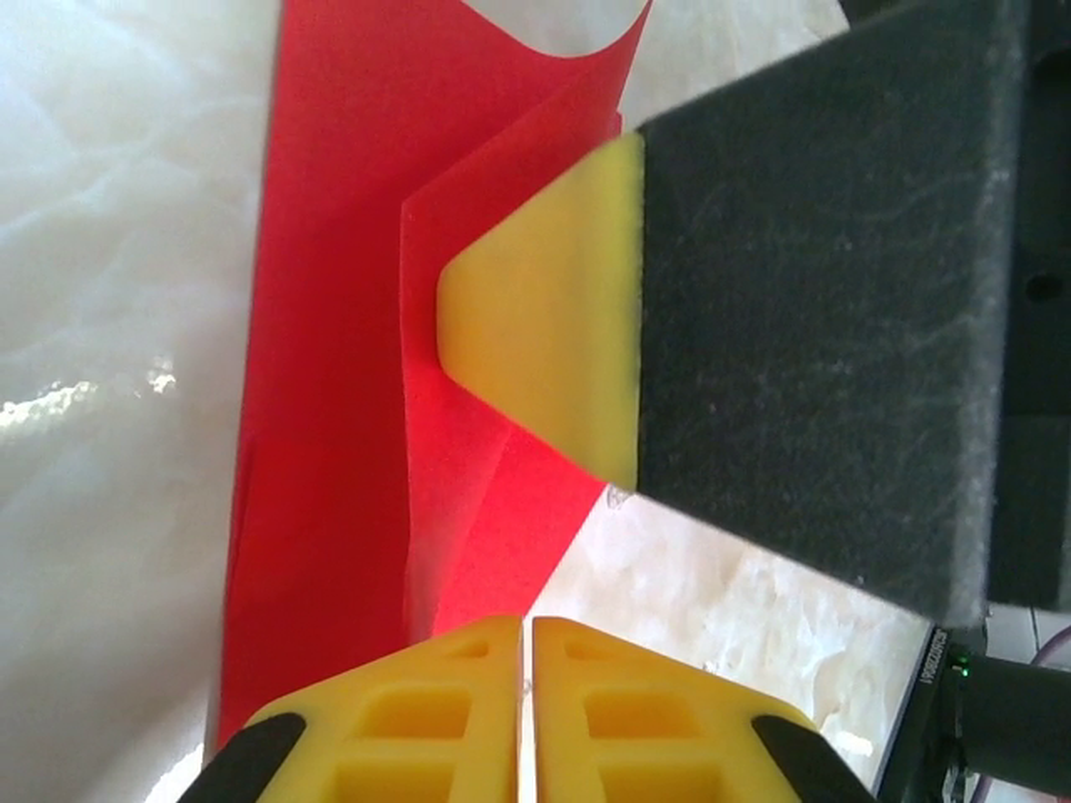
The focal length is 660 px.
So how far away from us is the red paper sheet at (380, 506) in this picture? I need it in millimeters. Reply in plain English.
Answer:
119 mm, roughly.
